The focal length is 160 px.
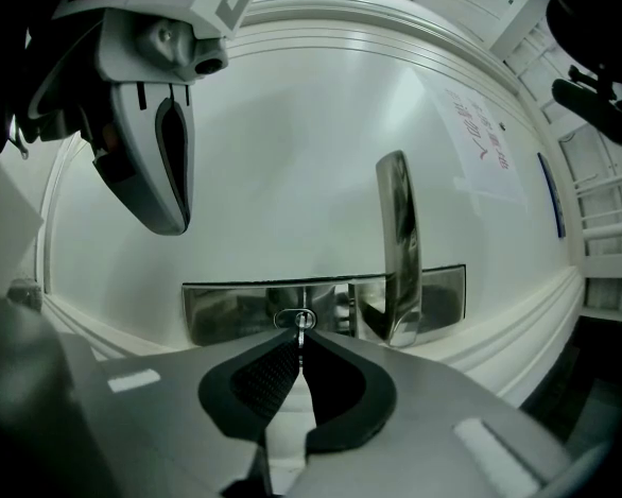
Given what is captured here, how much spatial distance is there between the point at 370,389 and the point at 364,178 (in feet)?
0.582

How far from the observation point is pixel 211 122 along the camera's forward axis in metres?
0.167

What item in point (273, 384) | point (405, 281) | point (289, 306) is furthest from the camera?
point (289, 306)

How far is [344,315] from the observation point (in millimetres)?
136

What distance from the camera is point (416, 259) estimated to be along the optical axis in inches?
3.37

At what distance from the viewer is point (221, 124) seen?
6.56 inches

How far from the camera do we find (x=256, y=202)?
0.159 m

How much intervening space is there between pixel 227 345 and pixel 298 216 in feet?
0.413

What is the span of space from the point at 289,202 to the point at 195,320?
161mm

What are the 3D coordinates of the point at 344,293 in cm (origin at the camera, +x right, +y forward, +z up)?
(3.0, 14.1, -4.1)

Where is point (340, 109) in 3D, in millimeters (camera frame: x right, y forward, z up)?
(39, 170, 183)

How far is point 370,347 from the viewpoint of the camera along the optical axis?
7.3cm

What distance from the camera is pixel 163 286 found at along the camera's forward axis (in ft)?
0.483

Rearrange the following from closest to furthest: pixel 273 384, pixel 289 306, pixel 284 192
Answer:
1. pixel 273 384
2. pixel 289 306
3. pixel 284 192

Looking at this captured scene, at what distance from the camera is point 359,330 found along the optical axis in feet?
0.434

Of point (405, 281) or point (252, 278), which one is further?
point (252, 278)

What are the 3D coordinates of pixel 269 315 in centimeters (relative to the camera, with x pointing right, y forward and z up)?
(-3.9, 13.9, -6.2)

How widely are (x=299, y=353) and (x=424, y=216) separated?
18.5 centimetres

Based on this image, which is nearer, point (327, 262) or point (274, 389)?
point (274, 389)

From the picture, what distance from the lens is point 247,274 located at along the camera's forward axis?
0.501 feet

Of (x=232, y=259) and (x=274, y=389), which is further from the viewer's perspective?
(x=232, y=259)

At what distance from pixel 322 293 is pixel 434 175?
20.0 cm
